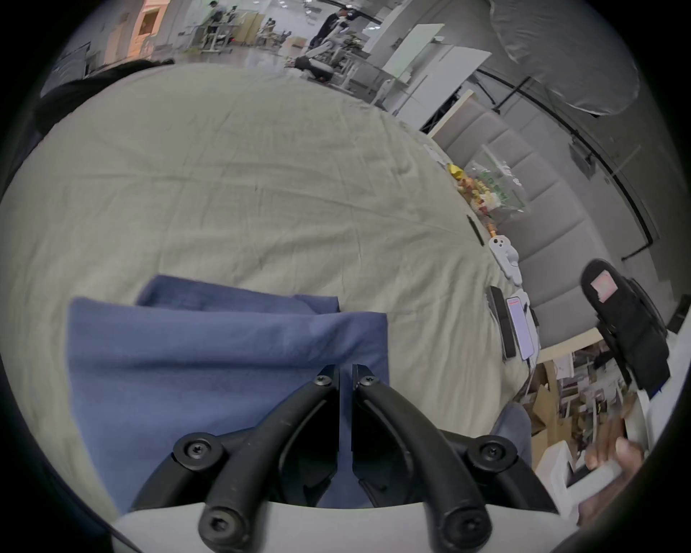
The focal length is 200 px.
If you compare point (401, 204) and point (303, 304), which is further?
point (401, 204)

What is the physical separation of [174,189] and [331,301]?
0.202 m

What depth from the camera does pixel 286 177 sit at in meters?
0.233

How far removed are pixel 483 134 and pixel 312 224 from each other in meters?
0.935

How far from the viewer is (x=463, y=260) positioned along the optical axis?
36.5 cm

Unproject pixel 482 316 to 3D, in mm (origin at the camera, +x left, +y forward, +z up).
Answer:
(-249, 317, -71)

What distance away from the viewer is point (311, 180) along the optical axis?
25.3 centimetres

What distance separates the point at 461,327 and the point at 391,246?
0.537ft

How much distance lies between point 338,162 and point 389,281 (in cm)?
21.6

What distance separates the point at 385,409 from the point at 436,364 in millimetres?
184

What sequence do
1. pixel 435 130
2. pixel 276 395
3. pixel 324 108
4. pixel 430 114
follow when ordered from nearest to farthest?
1. pixel 276 395
2. pixel 324 108
3. pixel 435 130
4. pixel 430 114

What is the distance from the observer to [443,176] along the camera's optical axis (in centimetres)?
57.5

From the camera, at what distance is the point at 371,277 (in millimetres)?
227

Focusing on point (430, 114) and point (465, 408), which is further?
point (430, 114)

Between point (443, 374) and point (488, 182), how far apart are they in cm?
58.3

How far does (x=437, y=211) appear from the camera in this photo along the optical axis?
40.8 cm

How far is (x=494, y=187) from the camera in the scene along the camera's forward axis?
18.78 inches

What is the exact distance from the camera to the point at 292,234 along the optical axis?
20.0 cm

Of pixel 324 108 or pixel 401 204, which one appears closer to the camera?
pixel 401 204

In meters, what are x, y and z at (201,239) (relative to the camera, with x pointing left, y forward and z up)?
(0.127, 0.150, 0.033)

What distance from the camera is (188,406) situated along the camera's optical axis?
0.089 meters

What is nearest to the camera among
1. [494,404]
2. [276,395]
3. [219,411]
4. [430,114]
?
[219,411]

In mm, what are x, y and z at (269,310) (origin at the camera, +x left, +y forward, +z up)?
(58, 147, -25)
